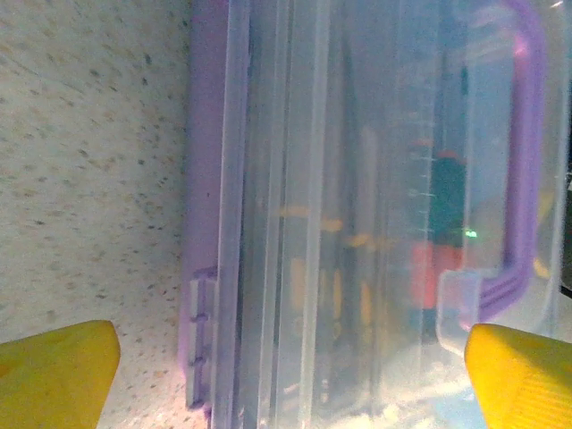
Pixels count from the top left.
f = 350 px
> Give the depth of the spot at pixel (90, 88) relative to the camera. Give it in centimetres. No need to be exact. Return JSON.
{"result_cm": 16}
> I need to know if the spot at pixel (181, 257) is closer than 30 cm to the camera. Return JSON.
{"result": true}
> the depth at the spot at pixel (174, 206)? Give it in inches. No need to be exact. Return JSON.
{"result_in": 7}
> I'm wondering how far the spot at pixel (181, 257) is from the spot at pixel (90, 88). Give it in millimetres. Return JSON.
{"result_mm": 93}
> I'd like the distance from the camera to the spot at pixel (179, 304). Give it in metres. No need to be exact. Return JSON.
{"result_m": 0.19}
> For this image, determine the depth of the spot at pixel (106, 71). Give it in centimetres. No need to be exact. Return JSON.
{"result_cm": 16}
